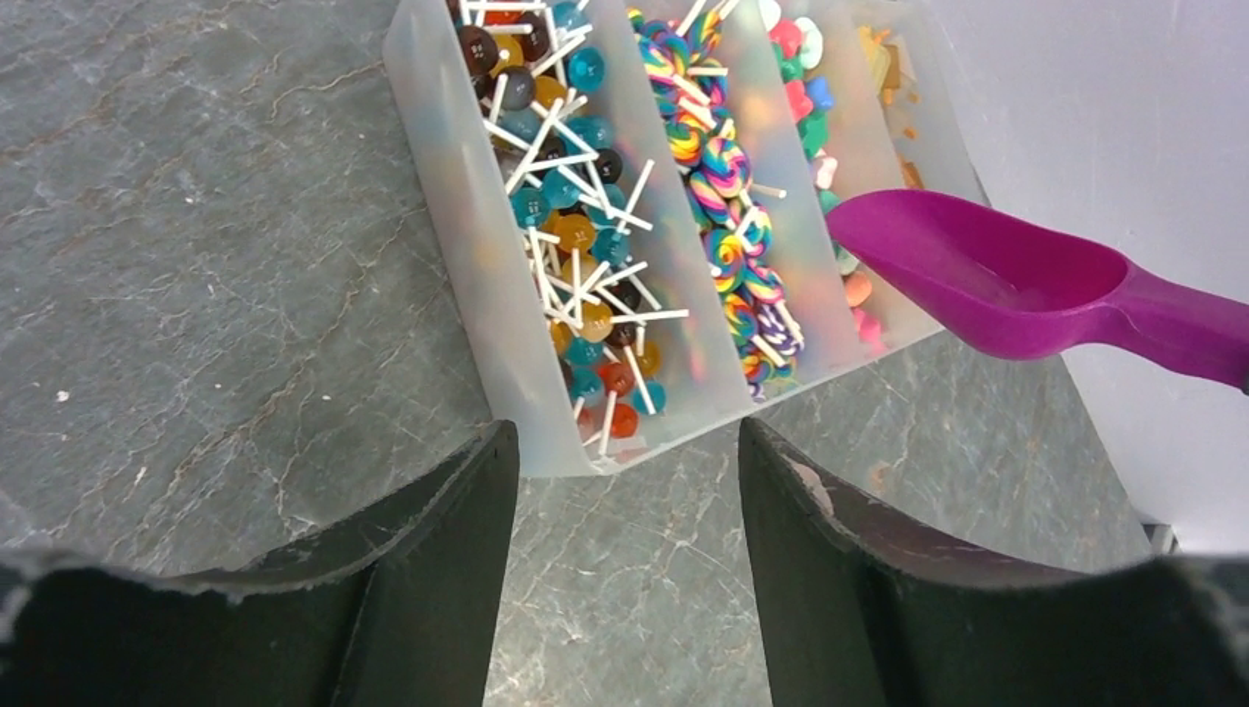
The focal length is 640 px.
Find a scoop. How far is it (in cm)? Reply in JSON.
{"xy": [1025, 287], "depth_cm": 25.3}
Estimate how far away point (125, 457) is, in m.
0.17
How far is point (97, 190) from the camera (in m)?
0.18
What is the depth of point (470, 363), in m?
0.23
